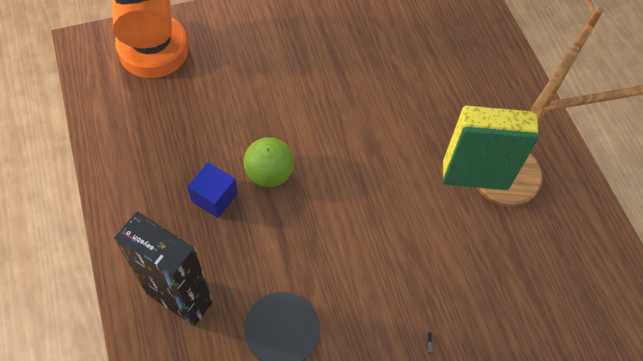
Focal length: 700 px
What's the z-distance of the box near 165,267 from the camera?
The box near 165,267 sits about 30.0 inches away.
Tell me the distance from the camera to pixel 144,73.
That's 43.5 inches.
How far does the camera sit from the sponge near 489,147?
I'd estimate 26.7 inches.
